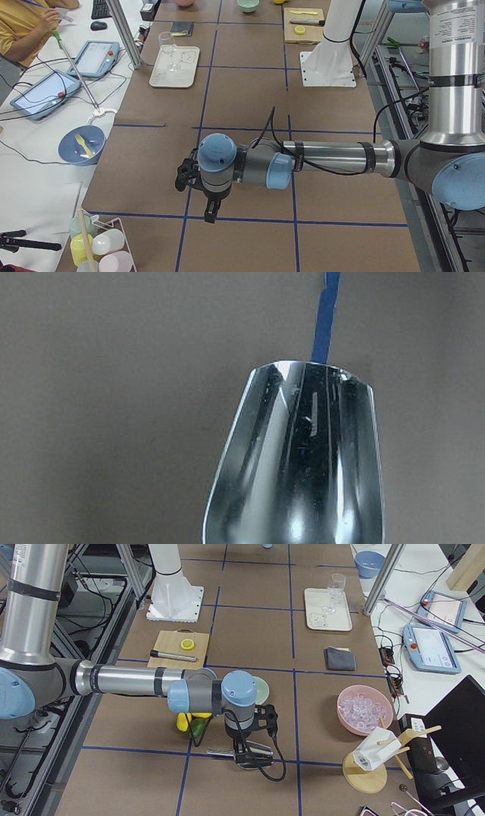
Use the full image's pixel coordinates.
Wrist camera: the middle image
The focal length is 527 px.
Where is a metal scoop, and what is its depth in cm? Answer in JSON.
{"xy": [296, 518], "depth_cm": 29.1}
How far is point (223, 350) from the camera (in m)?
0.319
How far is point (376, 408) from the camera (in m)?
0.323
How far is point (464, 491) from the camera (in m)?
0.326
